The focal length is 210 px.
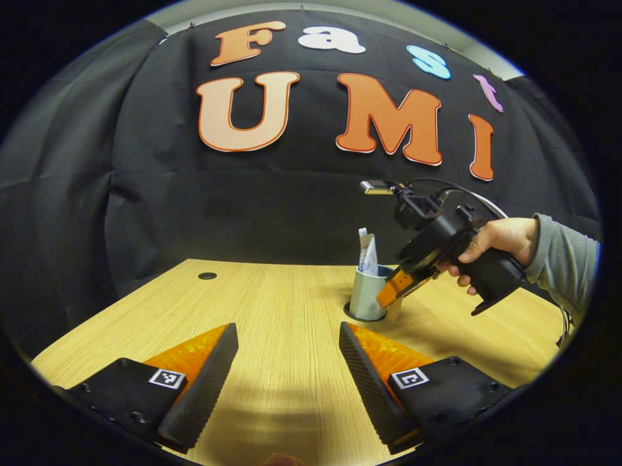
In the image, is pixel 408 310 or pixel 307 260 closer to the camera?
pixel 408 310

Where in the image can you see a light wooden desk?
(287, 291)

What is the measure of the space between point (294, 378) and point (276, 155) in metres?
0.575

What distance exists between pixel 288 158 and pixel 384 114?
0.338 meters

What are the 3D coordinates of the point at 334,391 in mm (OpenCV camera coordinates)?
(40, 241, 201)

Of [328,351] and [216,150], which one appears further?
[216,150]

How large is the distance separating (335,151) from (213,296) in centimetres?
53.9

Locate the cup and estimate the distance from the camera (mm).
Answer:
(368,294), 364 mm

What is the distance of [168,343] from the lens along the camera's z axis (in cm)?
23.9

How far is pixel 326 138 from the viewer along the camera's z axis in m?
0.527

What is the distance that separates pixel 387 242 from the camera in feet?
2.145

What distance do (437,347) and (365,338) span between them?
0.950 ft

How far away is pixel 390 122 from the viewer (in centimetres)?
51.4

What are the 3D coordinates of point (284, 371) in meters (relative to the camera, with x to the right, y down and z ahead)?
(-0.032, 0.230, 0.237)

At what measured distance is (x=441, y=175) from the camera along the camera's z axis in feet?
1.933

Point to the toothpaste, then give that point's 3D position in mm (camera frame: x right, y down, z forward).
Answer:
(370, 254), at (112, 44, 374)

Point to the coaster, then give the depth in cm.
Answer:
[348, 314], 40.4 cm

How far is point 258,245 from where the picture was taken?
621 millimetres

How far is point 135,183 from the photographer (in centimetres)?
46.1

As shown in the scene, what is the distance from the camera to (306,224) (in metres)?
0.608

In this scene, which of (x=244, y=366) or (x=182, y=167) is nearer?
(x=244, y=366)
